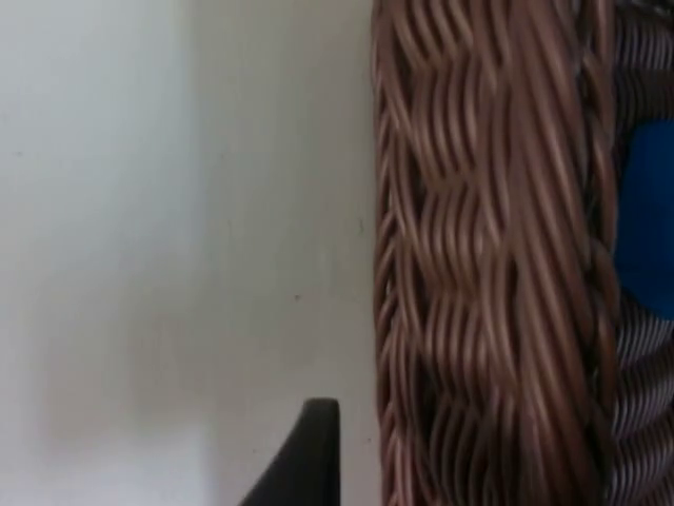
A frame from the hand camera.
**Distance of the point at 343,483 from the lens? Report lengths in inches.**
approx. 6.5 in

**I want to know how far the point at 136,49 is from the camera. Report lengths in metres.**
approx. 0.132 m

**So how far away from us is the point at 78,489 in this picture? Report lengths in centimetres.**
approx. 12.7 cm

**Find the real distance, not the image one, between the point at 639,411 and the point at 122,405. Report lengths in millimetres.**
approx. 165 mm

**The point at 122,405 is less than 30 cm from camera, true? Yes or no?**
yes

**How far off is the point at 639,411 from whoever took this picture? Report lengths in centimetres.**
approx. 21.3 cm

